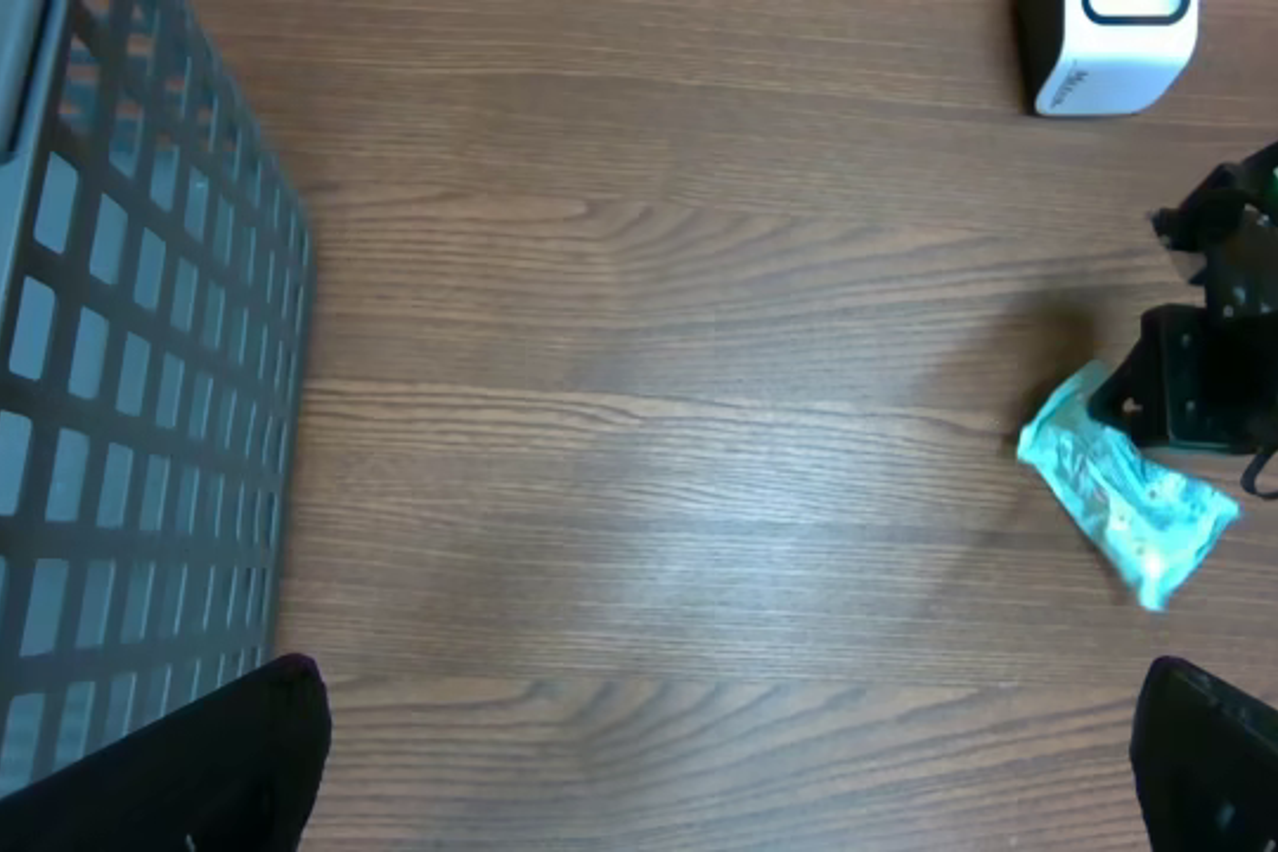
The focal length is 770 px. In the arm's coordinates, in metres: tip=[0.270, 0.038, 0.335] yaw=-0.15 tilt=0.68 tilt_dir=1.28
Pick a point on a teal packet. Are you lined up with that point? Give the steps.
Teal packet: at (1153, 517)
Going straight down, the gripper lands at: (645, 622)
Gap right in the image ~ 0.285 m
Gap up in the image ~ 0.061 m
Image right, in the arm's axes = (cos(yaw), sin(yaw)) = (cos(-0.15), sin(-0.15)) = (0.989, -0.149)
Image up, in the arm's axes = (-sin(yaw), cos(yaw)) = (0.149, 0.989)
Move = gap right * image right + gap up * image up = 0.285 * (0.989, -0.149) + 0.061 * (0.149, 0.989) = (0.291, 0.018) m
Goal = tip + move = (0.270, 0.038) + (0.291, 0.018) = (0.561, 0.056) m
Distance to move = sqrt(0.291**2 + 0.018**2) = 0.292 m
Lined up (within 0.02 m)? 0.292 >= 0.02, so no
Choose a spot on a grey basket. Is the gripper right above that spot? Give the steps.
Grey basket: at (133, 237)
Going straight down, the gripper lands at: (645, 622)
Gap right in the image ~ -0.173 m
Gap up in the image ~ 0.122 m
Image right, in the arm's axes = (cos(yaw), sin(yaw)) = (cos(-0.15), sin(-0.15)) = (0.989, -0.149)
Image up, in the arm's axes = (-sin(yaw), cos(yaw)) = (0.149, 0.989)
Move = gap right * image right + gap up * image up = -0.173 * (0.989, -0.149) + 0.122 * (0.149, 0.989) = (-0.153, 0.146) m
Goal = tip + move = (0.270, 0.038) + (-0.153, 0.146) = (0.117, 0.184) m
Distance to move = sqrt((-0.153)**2 + 0.146**2) = 0.211 m
Lined up (within 0.02 m)? 0.211 >= 0.02, so no
